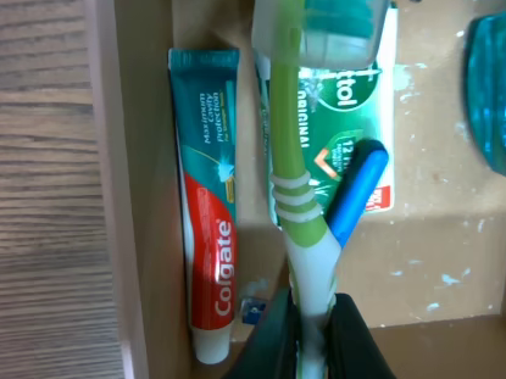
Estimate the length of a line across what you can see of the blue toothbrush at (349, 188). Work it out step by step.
Actual size: about 1.3 cm
Opposite edges: (339, 184), (369, 197)
Size in pixels = sqrt((369 - 339)^2 + (197 - 184)^2) = 33 px
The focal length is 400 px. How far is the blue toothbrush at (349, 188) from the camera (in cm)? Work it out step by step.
Distance from the camera = focal length * actual size / size in pixels = 400 * 1.3 / 33 = 15.8 cm
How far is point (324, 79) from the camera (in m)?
0.153
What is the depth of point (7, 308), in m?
0.184
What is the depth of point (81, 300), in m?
0.190
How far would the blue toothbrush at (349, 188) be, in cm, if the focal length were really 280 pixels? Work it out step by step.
Distance from the camera = focal length * actual size / size in pixels = 280 * 1.3 / 33 = 11.0 cm
